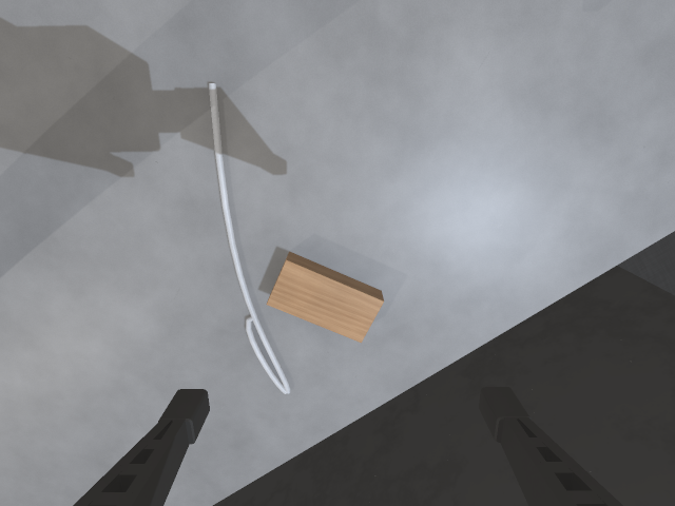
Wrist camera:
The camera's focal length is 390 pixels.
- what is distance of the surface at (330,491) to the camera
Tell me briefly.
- Looks like 777 mm.
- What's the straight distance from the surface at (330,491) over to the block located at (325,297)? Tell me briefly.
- roughly 638 mm
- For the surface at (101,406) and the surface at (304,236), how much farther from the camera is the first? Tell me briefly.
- Roughly 57 mm farther from the camera.
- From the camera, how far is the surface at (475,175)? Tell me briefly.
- It's 308 mm away.
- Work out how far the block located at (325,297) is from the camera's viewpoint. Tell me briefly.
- Approximately 319 mm.
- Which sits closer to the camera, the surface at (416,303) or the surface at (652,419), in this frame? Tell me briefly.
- Should be the surface at (416,303).
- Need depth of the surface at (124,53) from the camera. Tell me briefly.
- Close to 280 mm.
